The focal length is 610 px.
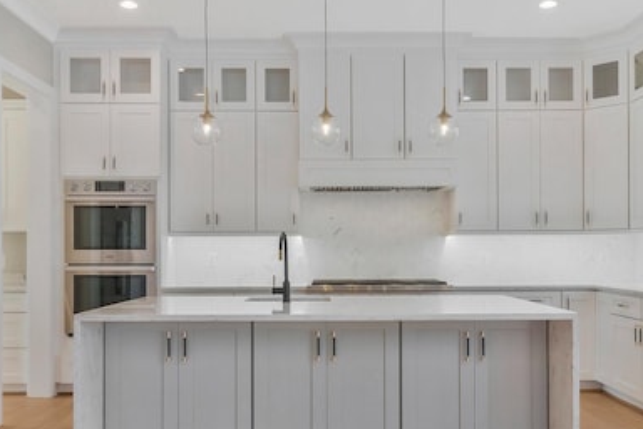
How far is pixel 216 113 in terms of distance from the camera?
5314 millimetres

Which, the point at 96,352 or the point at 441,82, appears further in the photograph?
the point at 441,82

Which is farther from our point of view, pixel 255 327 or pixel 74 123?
pixel 74 123

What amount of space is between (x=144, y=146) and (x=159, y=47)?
0.83 meters

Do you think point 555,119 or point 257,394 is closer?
point 257,394

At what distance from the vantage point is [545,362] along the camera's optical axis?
120 inches

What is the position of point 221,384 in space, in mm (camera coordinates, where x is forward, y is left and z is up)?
(3010, 500, -854)

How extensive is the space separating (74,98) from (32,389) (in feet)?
7.92

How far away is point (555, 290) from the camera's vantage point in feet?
16.4

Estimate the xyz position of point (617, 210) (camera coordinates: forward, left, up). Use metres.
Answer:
(5.06, -2.45, 0.03)

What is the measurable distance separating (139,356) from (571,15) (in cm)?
405

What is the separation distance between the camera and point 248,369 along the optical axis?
302 cm

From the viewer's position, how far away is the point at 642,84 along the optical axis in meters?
4.95

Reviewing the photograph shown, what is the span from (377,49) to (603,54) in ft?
6.32

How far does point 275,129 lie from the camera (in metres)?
5.32

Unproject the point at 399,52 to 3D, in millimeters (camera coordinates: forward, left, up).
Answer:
(5203, -651, 1340)

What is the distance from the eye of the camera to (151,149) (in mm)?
5125

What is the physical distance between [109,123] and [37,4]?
1.00 m

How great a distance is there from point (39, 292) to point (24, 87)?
1580 millimetres

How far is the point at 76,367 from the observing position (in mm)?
2756

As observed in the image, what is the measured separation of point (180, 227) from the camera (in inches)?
206
